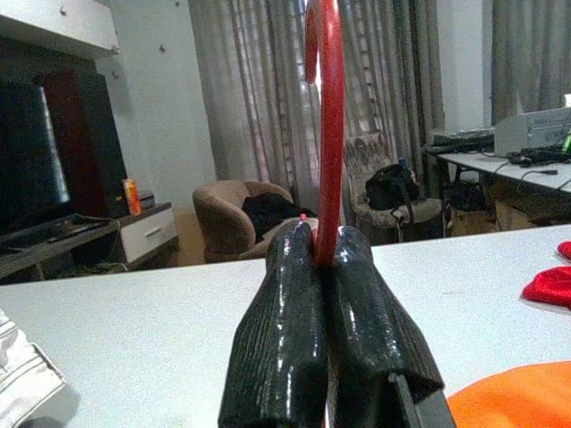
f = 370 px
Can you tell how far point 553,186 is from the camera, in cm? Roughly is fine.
84 centimetres.

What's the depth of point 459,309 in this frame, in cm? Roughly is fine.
38 centimetres.

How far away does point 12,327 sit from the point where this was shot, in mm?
303 millimetres.

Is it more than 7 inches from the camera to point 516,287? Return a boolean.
True

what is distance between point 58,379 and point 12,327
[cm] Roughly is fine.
6 centimetres.

